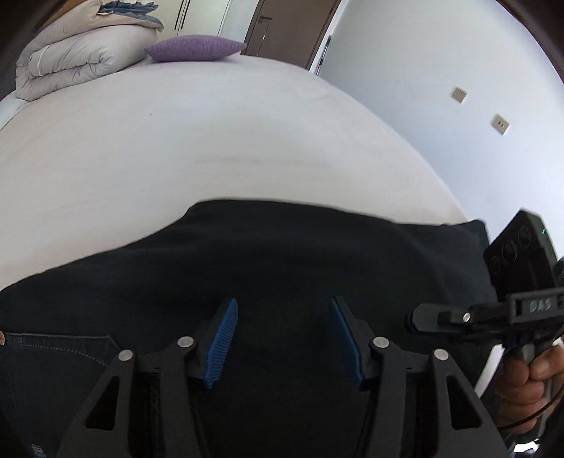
depth at the bed at (212, 141): 25 centimeters
more distant: the pants at (268, 268) or the spot at pixel (236, 390): the pants at (268, 268)
the spot at pixel (279, 169) distance from lens: 24 centimeters
the spot at pixel (404, 332)/the spot at pixel (223, 131) farther from lens: the spot at pixel (223, 131)
the spot at pixel (297, 62) vs the spot at pixel (278, 72) closest: the spot at pixel (278, 72)
the spot at pixel (239, 270) z-depth: 14 centimeters
